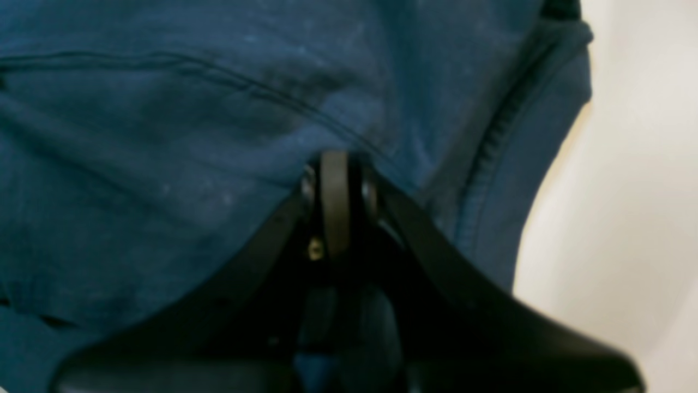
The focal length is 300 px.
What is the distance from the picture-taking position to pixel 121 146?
10.8 centimetres

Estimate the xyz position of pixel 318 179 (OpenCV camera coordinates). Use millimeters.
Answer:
(-11, -6, 103)

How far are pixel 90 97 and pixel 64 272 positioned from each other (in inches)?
2.54

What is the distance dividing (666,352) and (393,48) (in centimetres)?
16.6

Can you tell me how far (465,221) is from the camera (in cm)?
11.2

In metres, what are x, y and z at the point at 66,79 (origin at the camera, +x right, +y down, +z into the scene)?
(-0.102, -0.042, 0.106)

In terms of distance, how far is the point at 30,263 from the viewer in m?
0.11

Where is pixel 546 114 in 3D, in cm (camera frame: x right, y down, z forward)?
(7.4, -3.1, 11.2)

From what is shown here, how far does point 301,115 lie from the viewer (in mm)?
110

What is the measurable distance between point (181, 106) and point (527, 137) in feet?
0.42

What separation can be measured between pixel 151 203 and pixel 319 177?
6.3cm

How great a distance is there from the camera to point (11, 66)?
0.343ft

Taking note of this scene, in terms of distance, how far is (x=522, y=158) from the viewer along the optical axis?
112 mm

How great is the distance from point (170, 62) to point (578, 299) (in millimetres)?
179

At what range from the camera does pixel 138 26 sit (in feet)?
0.35

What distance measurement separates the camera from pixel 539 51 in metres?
0.11

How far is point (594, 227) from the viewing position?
0.395 feet

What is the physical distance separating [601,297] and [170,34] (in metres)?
0.19
